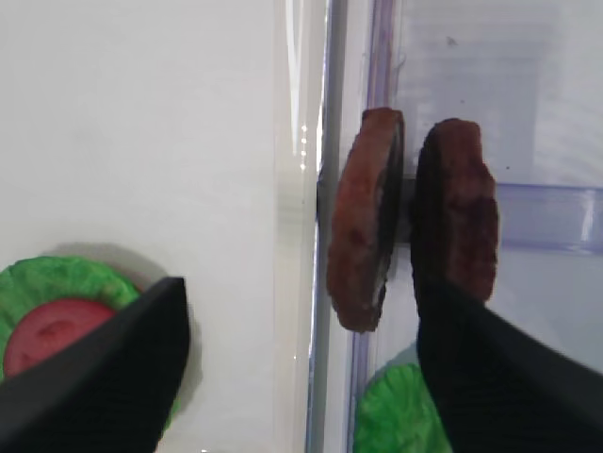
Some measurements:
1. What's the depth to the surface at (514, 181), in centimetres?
23 centimetres
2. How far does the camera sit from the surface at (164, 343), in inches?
4 inches
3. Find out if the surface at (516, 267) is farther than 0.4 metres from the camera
no
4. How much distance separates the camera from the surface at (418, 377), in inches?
9 inches
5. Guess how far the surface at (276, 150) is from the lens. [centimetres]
24 centimetres
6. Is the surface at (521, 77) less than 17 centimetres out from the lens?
no
